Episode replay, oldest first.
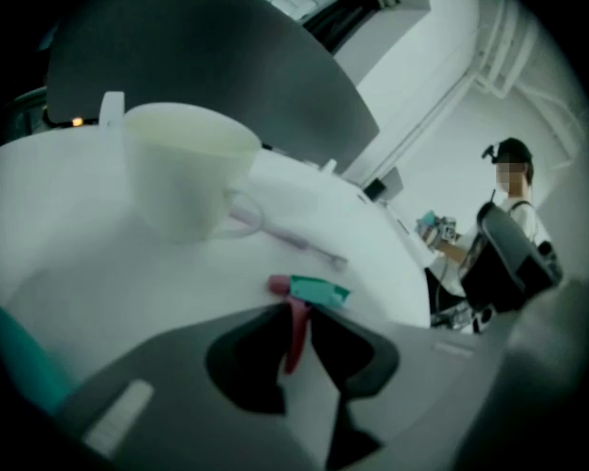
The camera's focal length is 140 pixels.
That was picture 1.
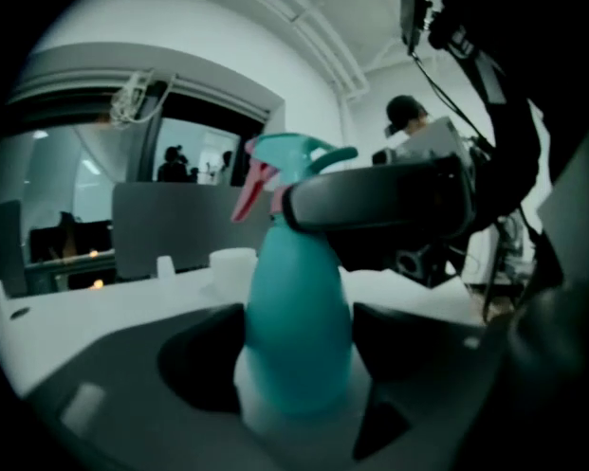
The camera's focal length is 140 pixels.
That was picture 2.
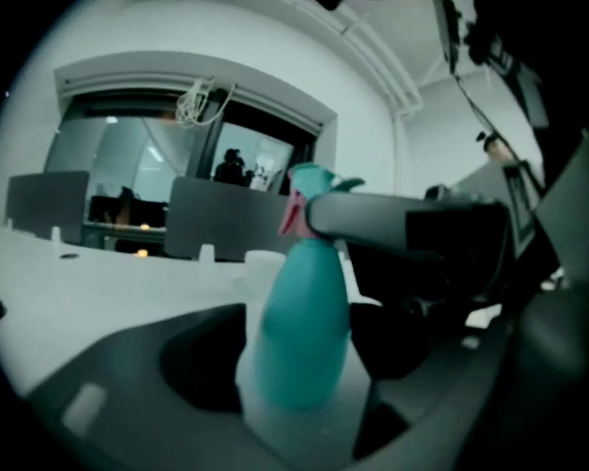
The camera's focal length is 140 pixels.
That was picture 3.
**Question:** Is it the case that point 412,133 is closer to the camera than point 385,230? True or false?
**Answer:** False.

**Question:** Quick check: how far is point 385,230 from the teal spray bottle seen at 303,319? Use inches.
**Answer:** Around 2.9 in, point to point.

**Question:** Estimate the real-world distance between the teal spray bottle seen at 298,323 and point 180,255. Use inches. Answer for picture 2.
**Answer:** Close to 16.1 in.

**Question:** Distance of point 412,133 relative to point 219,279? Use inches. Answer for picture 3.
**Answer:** My estimate is 98.1 in.

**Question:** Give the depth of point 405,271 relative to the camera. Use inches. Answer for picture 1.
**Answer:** The camera is 12.9 in from point 405,271.

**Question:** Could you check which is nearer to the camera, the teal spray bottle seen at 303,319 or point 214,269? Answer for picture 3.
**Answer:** the teal spray bottle seen at 303,319

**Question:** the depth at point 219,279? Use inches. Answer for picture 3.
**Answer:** Looks like 12.2 in.

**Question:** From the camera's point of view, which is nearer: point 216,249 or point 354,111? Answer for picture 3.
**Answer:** Point 216,249 sits closer.

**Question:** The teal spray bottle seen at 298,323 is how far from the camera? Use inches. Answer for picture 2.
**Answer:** 2.4 in, roughly.

